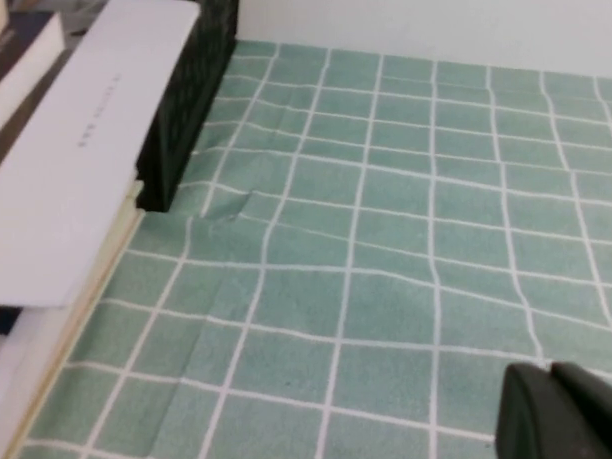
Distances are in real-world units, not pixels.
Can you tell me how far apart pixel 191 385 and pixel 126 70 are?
13.5 cm

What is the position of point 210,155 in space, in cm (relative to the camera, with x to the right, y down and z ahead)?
(-5.1, -3.9, 32.1)

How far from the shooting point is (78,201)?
19.7 centimetres

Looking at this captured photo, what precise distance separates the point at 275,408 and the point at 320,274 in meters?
0.07

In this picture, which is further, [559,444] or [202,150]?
[202,150]

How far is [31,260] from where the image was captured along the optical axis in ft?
0.59

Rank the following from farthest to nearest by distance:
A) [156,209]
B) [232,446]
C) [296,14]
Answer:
1. [296,14]
2. [156,209]
3. [232,446]

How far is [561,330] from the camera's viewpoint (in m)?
0.25

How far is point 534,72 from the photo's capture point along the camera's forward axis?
1.370ft

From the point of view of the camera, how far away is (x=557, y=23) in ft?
1.31

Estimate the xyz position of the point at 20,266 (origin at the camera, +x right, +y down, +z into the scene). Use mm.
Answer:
(-84, 11, 177)

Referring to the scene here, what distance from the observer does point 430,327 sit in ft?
0.82

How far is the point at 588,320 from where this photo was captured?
260mm

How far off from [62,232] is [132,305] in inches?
2.60

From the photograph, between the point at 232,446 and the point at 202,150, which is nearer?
the point at 232,446

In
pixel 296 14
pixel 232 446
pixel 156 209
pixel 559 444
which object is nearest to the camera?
pixel 559 444

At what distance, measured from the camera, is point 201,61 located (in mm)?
323

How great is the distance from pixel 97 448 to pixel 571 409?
16.3 centimetres

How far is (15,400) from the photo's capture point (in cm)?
18.2

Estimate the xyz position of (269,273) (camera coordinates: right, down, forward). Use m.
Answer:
(-0.016, 0.019, 0.263)

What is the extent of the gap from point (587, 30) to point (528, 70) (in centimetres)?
4.2

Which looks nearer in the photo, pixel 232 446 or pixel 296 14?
pixel 232 446

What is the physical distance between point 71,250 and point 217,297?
80 mm
